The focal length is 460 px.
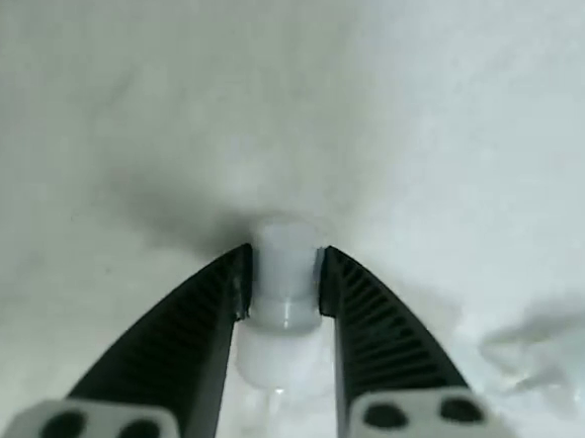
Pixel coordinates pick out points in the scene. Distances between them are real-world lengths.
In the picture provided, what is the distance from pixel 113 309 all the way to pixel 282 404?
72mm

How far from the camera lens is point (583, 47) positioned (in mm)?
138

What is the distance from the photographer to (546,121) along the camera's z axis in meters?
0.148

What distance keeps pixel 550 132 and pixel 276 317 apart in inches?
4.24

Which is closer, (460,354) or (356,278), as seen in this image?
(356,278)

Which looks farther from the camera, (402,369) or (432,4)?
(432,4)

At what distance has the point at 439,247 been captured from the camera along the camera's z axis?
157mm

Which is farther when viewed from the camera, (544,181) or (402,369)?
(544,181)

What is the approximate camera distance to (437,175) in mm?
150

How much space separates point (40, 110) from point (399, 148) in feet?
0.344

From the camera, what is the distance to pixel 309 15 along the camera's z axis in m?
0.127

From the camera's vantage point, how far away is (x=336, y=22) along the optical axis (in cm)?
12.9

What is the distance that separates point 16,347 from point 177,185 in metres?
0.078

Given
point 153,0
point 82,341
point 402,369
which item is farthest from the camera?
point 82,341

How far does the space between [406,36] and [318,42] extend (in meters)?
0.026

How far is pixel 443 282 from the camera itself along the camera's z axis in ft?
0.533

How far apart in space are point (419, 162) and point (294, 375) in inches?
3.11

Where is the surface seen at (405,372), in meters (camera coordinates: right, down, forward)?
(0.023, 0.031, 0.092)

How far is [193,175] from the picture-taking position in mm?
140

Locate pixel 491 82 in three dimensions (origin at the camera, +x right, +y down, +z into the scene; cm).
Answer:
(6.1, -4.2, 14.0)

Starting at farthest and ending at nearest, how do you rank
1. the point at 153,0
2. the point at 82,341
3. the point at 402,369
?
1. the point at 82,341
2. the point at 153,0
3. the point at 402,369

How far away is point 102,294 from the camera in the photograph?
0.495 feet

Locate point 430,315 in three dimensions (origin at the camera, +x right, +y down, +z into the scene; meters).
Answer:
(0.051, 0.035, 0.167)
